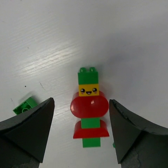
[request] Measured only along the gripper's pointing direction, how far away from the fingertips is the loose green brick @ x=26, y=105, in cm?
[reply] Approximately 4.2 cm.
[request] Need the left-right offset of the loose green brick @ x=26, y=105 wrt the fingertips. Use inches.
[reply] Something like 4.0 in to the left.
